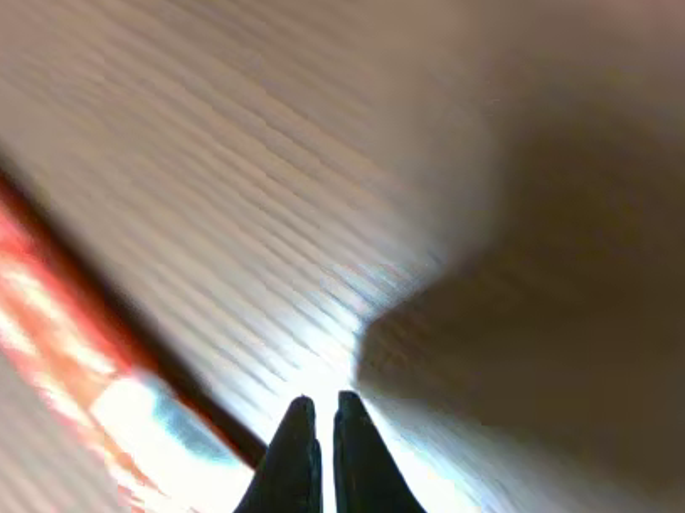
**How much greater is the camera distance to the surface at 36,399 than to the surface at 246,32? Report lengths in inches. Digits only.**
1.2

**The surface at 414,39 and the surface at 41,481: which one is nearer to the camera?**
surface at 414,39

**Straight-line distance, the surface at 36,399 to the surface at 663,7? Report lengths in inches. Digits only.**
6.5

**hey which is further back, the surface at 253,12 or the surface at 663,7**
surface at 253,12

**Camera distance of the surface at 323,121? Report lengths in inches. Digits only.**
4.3

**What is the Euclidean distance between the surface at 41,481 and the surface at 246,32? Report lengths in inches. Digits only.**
5.1

